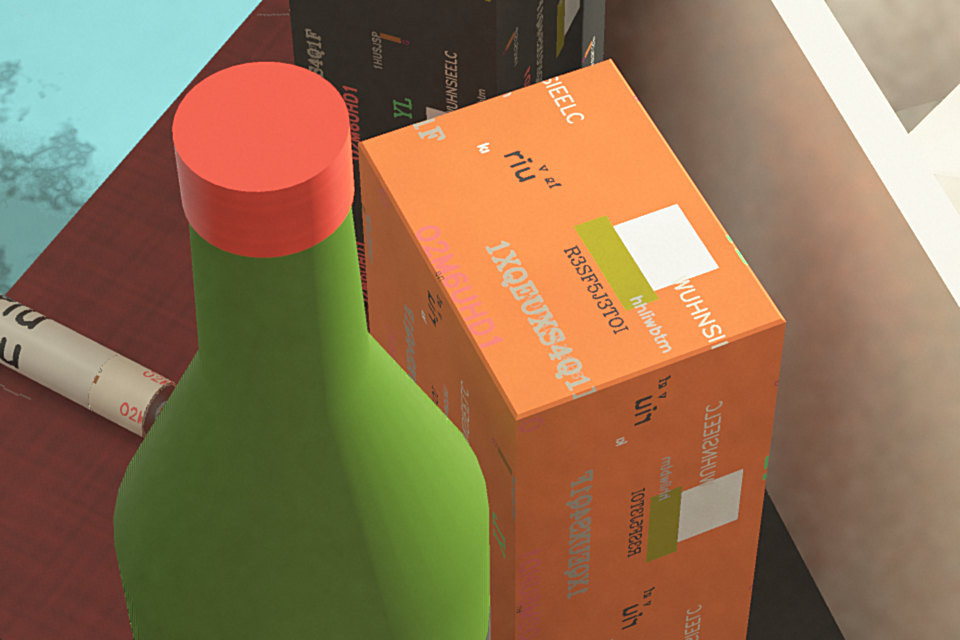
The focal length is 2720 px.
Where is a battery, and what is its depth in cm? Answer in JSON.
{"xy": [81, 368], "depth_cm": 79.2}
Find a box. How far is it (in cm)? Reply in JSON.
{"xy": [581, 355], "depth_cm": 60.4}
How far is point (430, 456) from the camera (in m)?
0.529
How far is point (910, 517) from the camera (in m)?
0.672
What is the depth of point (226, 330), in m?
0.485
